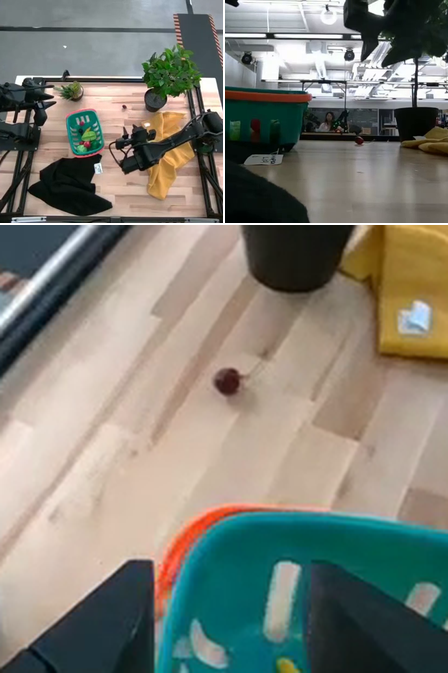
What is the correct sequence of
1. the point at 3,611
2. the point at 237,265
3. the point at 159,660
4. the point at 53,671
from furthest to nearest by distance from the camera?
the point at 237,265 > the point at 3,611 > the point at 159,660 > the point at 53,671

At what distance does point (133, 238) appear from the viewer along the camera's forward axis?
0.67 m

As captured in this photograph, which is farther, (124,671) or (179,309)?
(179,309)

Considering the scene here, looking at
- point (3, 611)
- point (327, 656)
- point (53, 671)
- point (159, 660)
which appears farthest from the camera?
point (3, 611)

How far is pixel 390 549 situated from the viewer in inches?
15.05

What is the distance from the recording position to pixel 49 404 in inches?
21.38

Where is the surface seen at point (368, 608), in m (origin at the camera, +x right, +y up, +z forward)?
(0.018, -0.020, 0.087)

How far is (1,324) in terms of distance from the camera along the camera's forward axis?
0.58 metres

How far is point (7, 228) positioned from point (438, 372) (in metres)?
1.71

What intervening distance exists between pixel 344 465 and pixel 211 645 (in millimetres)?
172

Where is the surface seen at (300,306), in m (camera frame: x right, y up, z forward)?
(0.065, 0.122, 0.618)

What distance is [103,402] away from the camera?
0.55 metres

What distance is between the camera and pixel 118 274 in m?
0.64

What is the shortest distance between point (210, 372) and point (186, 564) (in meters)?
0.23

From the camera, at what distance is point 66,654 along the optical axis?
7.1cm

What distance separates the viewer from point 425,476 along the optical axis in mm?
517

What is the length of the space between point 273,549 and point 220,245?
0.36 m

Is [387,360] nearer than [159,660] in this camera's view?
No

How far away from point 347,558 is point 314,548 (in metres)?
0.02

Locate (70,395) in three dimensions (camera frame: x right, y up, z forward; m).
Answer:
(-0.121, 0.042, 0.550)

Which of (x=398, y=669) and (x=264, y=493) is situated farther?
(x=264, y=493)

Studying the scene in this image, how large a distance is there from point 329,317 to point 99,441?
22.8 cm

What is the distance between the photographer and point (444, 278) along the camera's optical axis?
604mm
